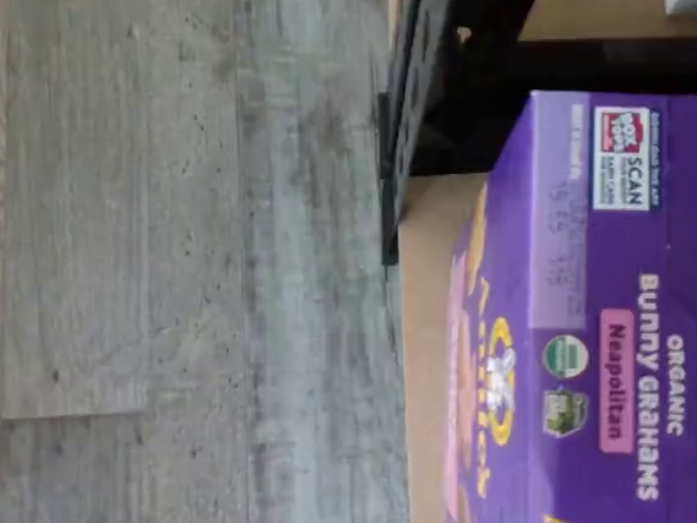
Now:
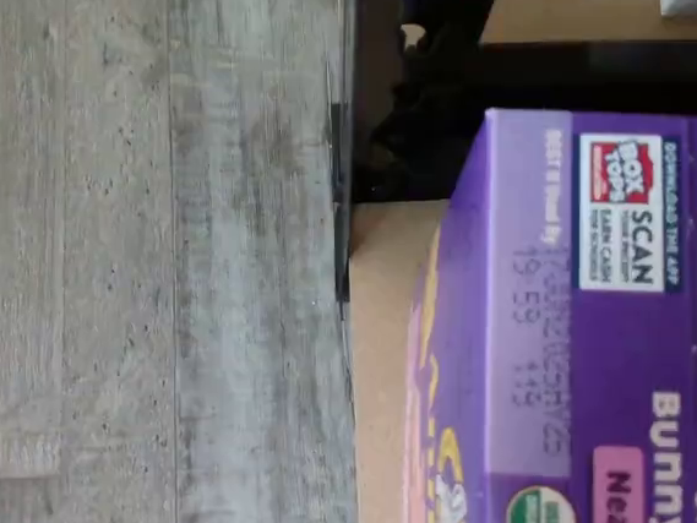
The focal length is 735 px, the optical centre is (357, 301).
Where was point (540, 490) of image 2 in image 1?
[565, 337]
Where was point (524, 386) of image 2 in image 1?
[556, 272]
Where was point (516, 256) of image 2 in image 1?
[551, 188]
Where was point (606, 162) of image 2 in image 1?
[612, 125]
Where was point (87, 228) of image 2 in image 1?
[167, 201]
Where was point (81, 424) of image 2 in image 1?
[165, 368]
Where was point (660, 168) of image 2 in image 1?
[648, 129]
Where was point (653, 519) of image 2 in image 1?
[639, 355]
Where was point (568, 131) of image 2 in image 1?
[587, 105]
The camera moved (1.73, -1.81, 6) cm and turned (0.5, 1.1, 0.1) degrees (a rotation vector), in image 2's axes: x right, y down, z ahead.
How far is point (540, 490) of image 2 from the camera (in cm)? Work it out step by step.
In image 1: (565, 337)
Lens distortion: small
Without the rotation = (565, 337) rotated by (-0.5, -1.1, -0.1) degrees = (550, 343)
Disparity in y = 343 - 490 = -147 px
Pixels from centre = 343 - 301 = 42 px
Depth = (focal length * move down - pixels from centre * move ahead) / disparity = (735 * (-1.81) - 42 * 6) / (-147) = (-1330.35 - 252) / (-147) = -1582.35 / (-147) = 10.8 cm
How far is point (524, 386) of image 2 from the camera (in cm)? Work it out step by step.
In image 1: (556, 272)
Lens distortion: small
Without the rotation = (556, 272) rotated by (-0.5, -1.1, -0.1) degrees = (541, 278)
Disparity in y = 278 - 386 = -108 px
Pixels from centre = 278 - 301 = -23 px
Depth = (focal length * move down - pixels from centre * move ahead) / disparity = (735 * (-1.81) - (-23) * 6) / (-108) = (-1330.35 - (-138)) / (-108) = -1192.35 / (-108) = 11.0 cm
